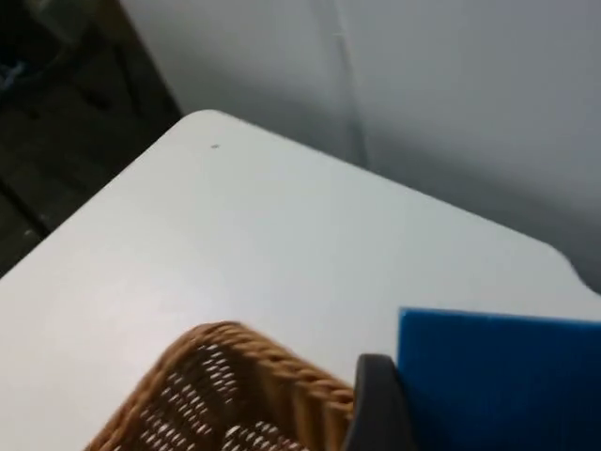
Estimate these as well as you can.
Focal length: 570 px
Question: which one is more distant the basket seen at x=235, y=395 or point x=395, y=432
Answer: The basket seen at x=235, y=395.

